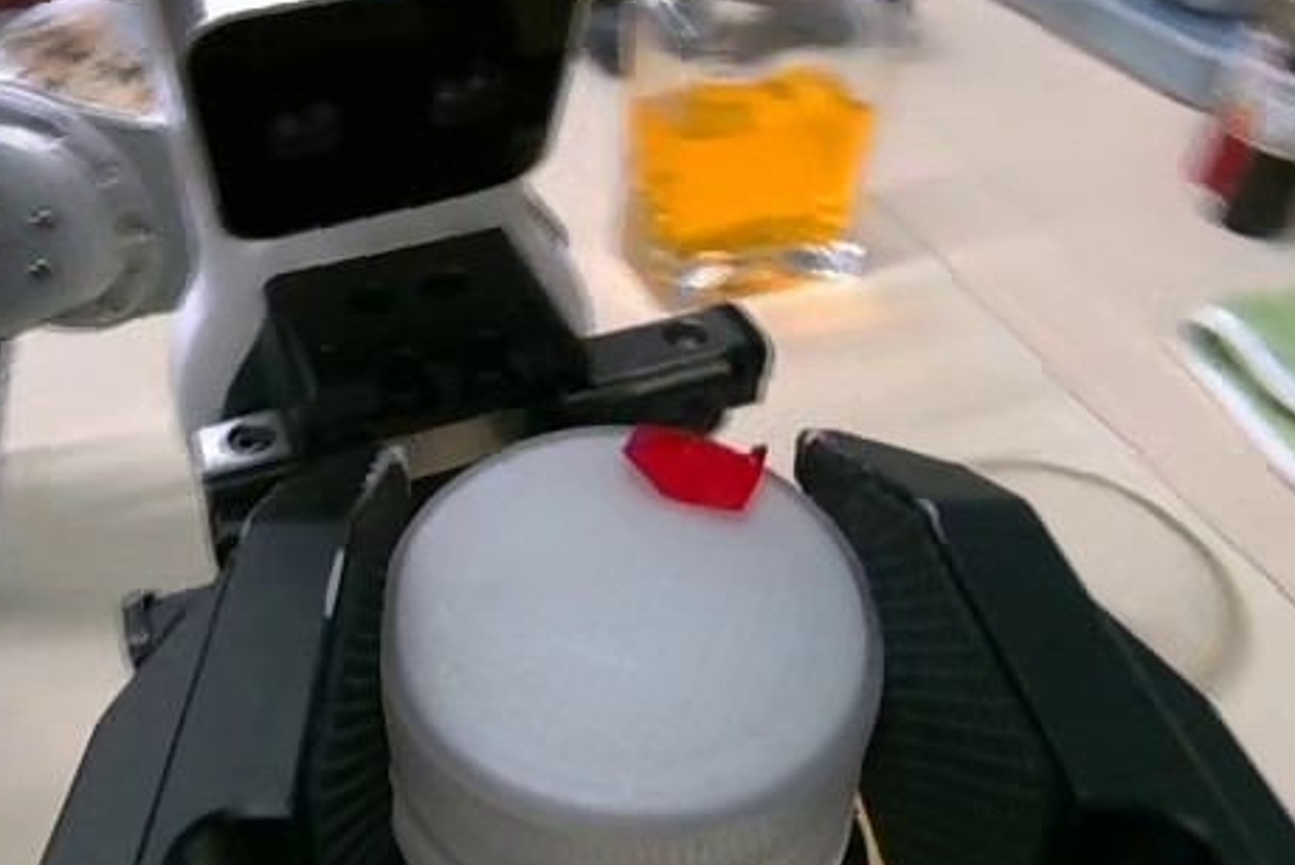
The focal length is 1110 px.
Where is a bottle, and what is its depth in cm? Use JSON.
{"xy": [755, 71], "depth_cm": 40.6}
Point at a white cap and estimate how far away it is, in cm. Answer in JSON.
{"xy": [629, 674], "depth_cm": 7.6}
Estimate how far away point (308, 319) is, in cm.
13.7
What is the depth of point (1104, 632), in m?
0.07
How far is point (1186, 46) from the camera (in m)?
0.60
